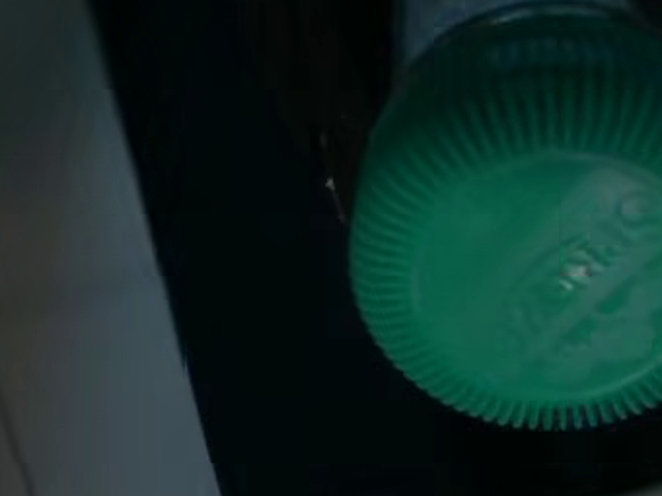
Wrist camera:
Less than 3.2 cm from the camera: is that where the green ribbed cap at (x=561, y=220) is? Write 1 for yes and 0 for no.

0

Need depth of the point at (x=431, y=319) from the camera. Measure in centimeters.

Close to 7.1 cm.

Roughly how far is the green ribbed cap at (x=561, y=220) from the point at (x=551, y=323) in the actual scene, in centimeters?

Close to 1.0 cm.

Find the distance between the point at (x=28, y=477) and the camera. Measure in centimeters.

The point at (x=28, y=477) sits about 80.0 cm away.

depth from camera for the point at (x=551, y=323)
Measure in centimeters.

Somewhere near 6.7 cm.

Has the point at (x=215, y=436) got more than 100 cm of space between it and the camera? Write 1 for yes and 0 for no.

0

